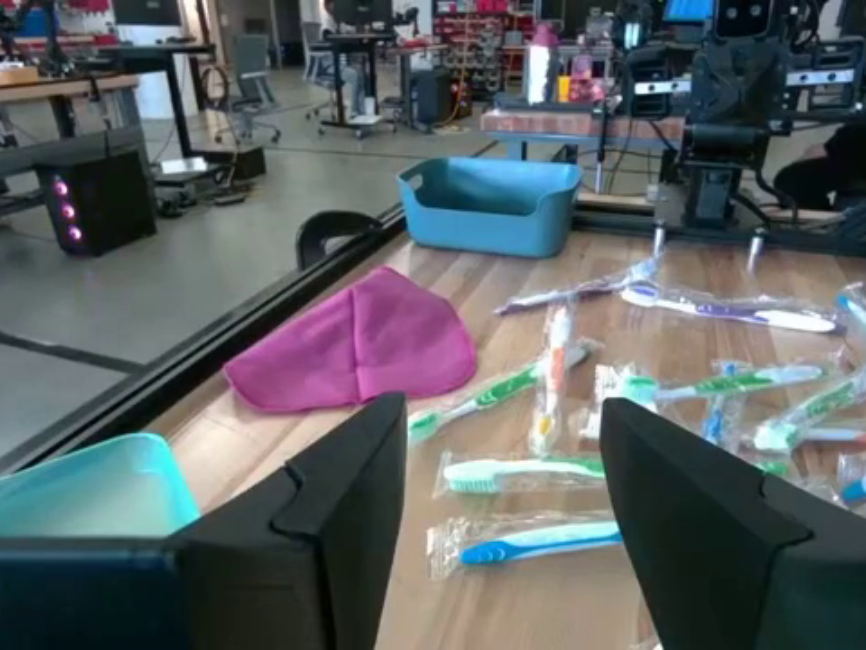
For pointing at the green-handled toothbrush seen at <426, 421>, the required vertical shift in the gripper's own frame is down.
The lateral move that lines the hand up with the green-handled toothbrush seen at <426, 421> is 3 cm to the left.
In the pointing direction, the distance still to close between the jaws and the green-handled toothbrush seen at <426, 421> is 24 cm.
